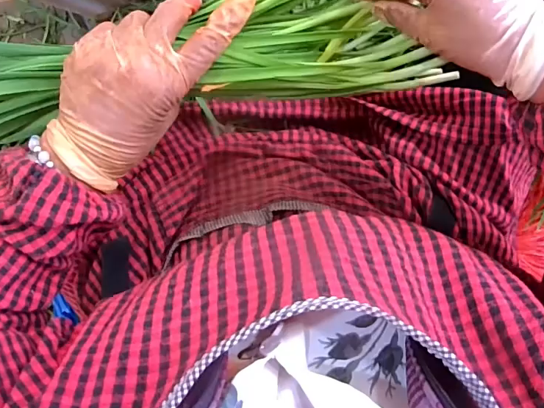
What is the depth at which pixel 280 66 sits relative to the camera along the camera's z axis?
0.961ft

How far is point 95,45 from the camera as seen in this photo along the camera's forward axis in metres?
0.263

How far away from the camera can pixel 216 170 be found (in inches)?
17.57

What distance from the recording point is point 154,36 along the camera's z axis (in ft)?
0.865

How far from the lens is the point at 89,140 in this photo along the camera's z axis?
0.285 m

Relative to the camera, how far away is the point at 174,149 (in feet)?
1.626

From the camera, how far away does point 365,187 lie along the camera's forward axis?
1.357 ft
